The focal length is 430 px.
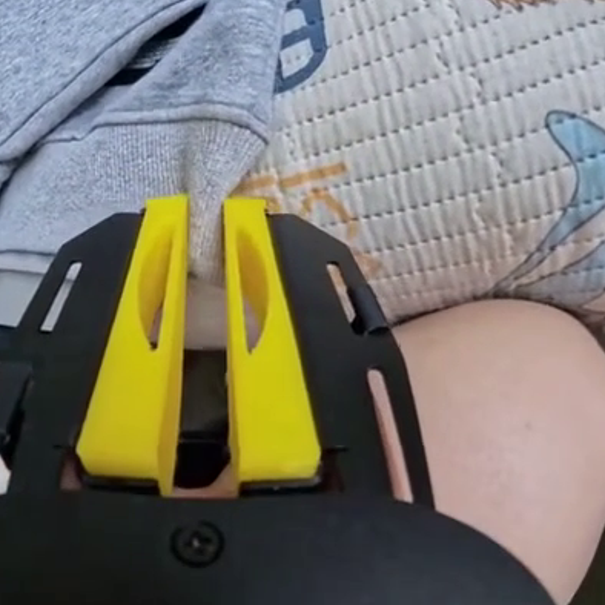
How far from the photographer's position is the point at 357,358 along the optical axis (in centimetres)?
8.3

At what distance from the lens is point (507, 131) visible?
158 millimetres

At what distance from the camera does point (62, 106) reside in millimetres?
209

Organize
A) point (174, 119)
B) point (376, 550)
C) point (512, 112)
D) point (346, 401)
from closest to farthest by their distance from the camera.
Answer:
point (376, 550) → point (346, 401) → point (512, 112) → point (174, 119)

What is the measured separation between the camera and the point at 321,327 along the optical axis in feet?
0.284

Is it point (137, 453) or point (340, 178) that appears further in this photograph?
point (340, 178)

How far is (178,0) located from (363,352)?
0.207m

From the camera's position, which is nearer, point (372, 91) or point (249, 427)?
point (249, 427)

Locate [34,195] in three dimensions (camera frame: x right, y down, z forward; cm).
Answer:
(-17.1, -6.5, 23.7)

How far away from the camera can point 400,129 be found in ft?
0.569

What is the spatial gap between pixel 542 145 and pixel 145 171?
183 mm

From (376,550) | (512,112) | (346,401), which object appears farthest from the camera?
(512,112)

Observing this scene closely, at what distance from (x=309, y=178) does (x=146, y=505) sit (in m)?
0.166

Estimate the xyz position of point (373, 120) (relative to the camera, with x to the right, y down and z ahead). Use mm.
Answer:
(33, -76, 177)

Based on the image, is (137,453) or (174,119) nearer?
(137,453)

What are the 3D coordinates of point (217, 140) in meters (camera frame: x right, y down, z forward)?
(-0.038, -0.074, 0.187)

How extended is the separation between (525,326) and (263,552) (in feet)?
0.518

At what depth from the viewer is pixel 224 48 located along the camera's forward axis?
0.183 meters

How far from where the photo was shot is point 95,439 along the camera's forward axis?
0.206ft

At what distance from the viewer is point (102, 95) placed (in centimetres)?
21.5

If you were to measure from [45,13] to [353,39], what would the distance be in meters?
0.217

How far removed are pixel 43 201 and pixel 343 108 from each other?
7.51 inches

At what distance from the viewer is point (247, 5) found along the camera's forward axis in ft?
0.577
